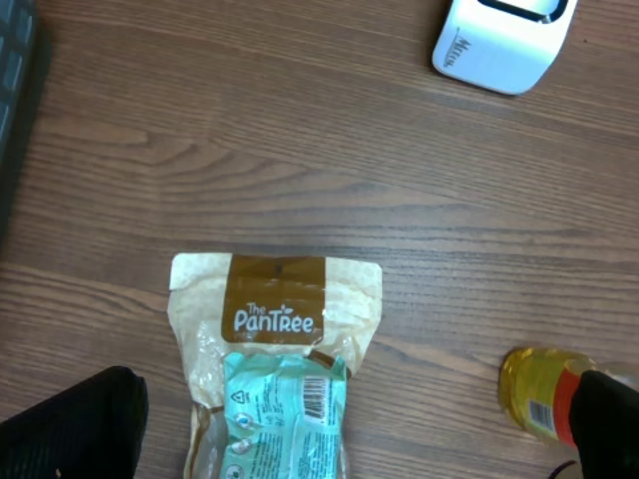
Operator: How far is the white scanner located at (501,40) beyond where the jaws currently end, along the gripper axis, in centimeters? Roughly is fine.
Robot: approximately 29 cm
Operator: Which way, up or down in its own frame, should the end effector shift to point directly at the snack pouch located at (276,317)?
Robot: down
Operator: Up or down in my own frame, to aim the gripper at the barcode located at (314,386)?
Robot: down
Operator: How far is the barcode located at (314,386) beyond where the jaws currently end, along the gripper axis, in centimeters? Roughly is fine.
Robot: approximately 13 cm
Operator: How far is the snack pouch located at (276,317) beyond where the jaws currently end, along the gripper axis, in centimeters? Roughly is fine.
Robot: approximately 17 cm
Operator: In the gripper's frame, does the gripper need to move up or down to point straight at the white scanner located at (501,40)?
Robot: up
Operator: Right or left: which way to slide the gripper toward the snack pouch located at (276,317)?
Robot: left
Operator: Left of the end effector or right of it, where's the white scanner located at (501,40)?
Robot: right
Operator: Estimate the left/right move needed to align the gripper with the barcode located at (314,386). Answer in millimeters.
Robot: left by 21 mm
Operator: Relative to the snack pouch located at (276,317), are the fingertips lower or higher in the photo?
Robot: lower
